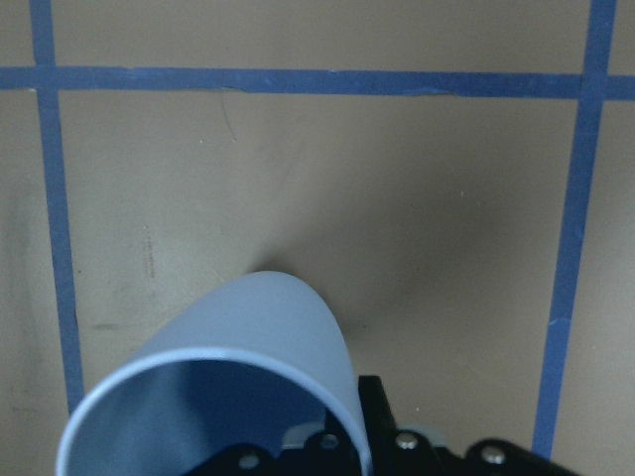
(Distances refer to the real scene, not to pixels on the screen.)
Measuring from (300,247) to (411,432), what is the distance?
0.11m

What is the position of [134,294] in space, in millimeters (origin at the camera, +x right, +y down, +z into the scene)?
(-92, 29, 224)

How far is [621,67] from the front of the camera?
185 millimetres

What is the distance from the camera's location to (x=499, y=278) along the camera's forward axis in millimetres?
207

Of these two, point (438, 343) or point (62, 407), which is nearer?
point (438, 343)

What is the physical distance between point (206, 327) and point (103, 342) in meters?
0.13

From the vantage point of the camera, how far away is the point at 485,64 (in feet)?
0.62

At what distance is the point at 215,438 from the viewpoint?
0.578 ft

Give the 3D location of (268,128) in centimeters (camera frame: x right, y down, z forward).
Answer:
(-2.4, -4.7, 20.2)

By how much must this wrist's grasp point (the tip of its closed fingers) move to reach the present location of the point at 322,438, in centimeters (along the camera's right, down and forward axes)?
(-1.1, -1.0, -4.6)

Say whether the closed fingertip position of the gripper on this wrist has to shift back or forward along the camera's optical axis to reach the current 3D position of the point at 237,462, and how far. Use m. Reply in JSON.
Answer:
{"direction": "back", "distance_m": 0.057}

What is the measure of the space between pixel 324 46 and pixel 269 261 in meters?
0.10

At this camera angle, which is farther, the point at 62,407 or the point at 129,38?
the point at 62,407

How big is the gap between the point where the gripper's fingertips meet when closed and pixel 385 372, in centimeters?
6.5

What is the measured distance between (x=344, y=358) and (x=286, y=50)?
12.8cm

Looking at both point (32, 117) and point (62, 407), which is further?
point (62, 407)

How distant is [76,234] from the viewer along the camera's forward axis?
0.721 feet

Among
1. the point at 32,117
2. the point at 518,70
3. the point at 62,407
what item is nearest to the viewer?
the point at 518,70

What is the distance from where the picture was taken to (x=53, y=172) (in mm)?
214

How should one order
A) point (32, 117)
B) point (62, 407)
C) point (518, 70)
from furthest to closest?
point (62, 407)
point (32, 117)
point (518, 70)

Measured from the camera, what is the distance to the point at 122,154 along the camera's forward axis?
0.21m

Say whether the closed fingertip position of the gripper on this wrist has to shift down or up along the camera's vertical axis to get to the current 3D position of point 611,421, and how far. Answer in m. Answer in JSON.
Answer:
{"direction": "down", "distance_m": 0.029}

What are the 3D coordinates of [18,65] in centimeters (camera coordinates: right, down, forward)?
(-13.7, -7.6, 20.5)

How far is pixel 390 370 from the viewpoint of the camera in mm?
221

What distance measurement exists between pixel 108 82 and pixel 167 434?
0.15m

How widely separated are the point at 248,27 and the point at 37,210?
0.13 m

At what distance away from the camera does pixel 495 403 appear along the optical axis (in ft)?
0.72
